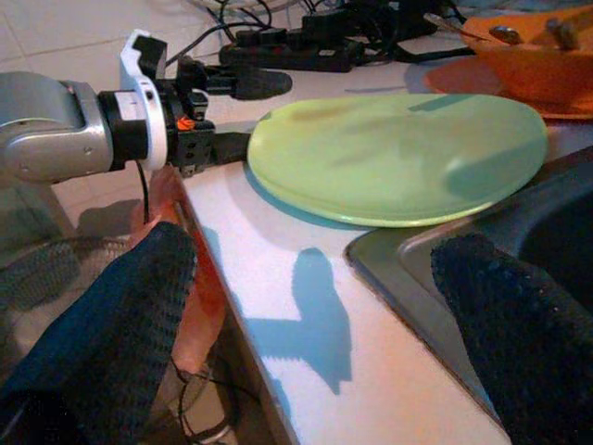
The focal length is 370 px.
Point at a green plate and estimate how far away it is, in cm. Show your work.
Pixel: (404, 159)
Opposite edges: (248, 160), (542, 160)
Apparent span = 542 - 248 = 294 px
True span ≈ 20.7 cm
Depth = focal length × true span / apparent span = 370 × 20.7 / 294 = 26.1 cm
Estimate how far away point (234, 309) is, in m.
0.198
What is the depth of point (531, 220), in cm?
21.7
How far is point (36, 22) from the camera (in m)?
0.620
